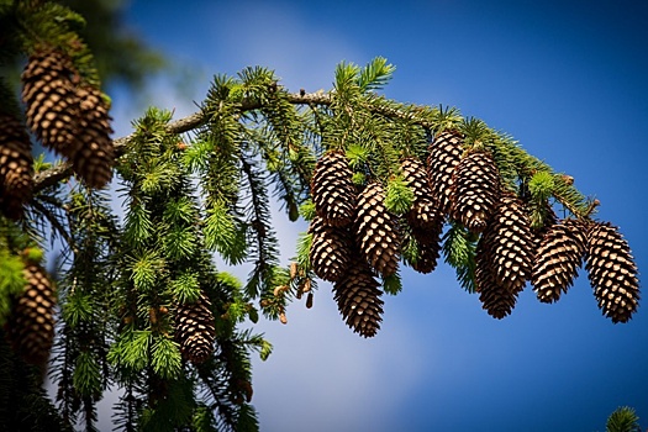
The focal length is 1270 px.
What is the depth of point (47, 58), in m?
1.227
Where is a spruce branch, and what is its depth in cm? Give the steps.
Pixel: (310, 101)
Edge pixels: (43, 170), (581, 195)
Size in the image = √((581 − 43)² + (195 − 170)²) = 539 px
True size ≈ 66.0 cm
Distance = focal length × true size ÷ size in the image = 1270 × 66.0 ÷ 539 = 155.5 cm
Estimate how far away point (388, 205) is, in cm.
137.6
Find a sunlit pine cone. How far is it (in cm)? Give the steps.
Pixel: (33, 317)
Edge pixels: (31, 363), (36, 264)
Size in the image = √((36 − 31)² + (363 − 264)²) = 99 px
True size ≈ 9.5 cm
Distance = focal length × true size ÷ size in the image = 1270 × 9.5 ÷ 99 = 121.9 cm
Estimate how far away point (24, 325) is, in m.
1.213
